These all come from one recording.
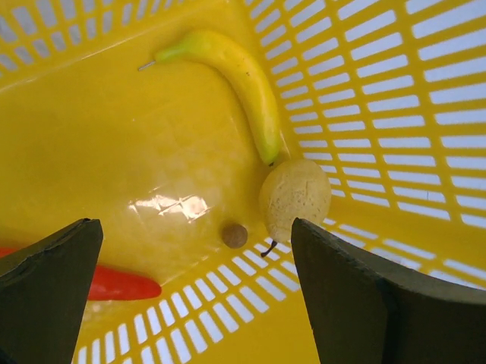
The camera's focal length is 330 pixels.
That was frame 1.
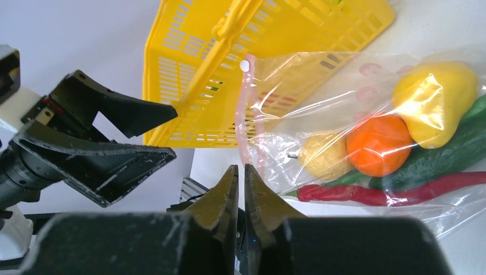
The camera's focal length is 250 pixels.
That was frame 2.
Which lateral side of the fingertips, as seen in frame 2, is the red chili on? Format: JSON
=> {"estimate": "right"}
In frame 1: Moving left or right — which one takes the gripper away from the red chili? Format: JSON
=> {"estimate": "right"}
